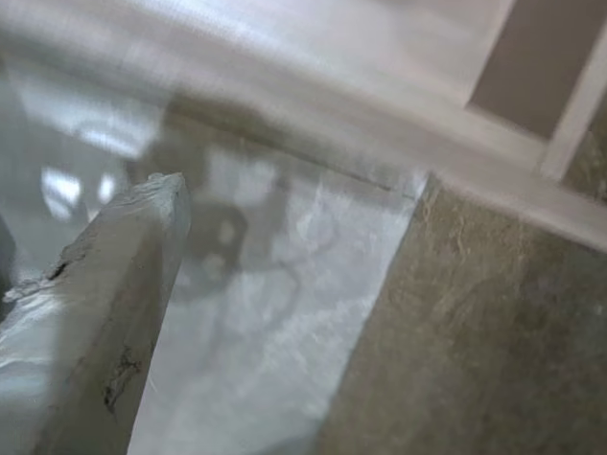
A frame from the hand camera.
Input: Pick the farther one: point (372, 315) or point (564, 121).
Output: point (372, 315)
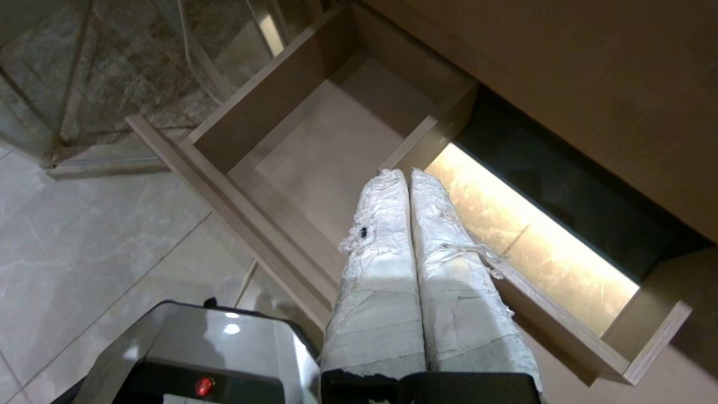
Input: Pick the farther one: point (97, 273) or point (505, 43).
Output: point (97, 273)
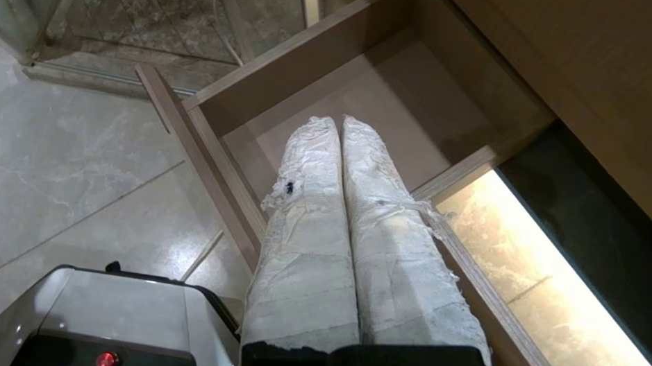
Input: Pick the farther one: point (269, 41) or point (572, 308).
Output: point (269, 41)
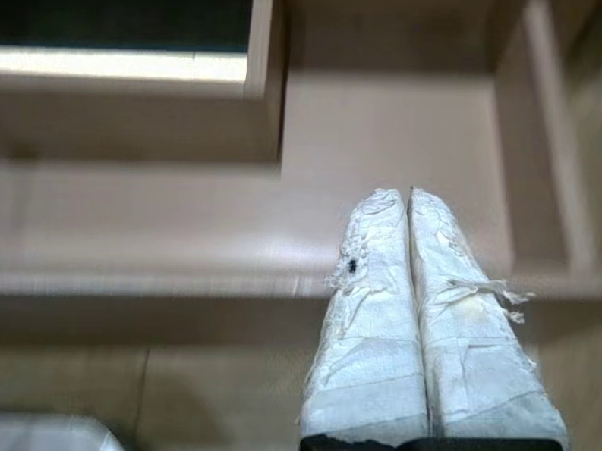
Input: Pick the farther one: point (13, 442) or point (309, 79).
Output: point (309, 79)
